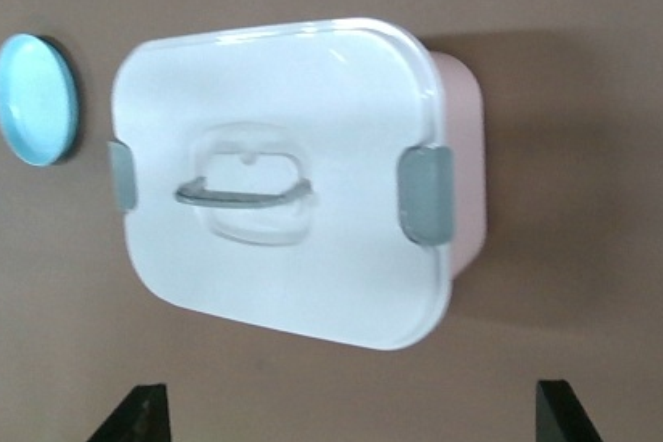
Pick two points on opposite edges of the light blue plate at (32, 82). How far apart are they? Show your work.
Actual size ≈ 18.2 cm
Edges: (35, 37), (35, 164)
Size in pixels = 164 - 37 = 127 px
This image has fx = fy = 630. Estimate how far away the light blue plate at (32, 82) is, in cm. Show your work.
Depth = focal length * actual size / size in pixels = 630 * 18.2 / 127 = 90.3 cm
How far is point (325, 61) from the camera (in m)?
0.44
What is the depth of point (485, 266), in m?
0.56
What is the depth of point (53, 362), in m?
0.98
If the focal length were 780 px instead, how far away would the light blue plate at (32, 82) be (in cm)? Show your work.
Depth = focal length * actual size / size in pixels = 780 * 18.2 / 127 = 111.8 cm
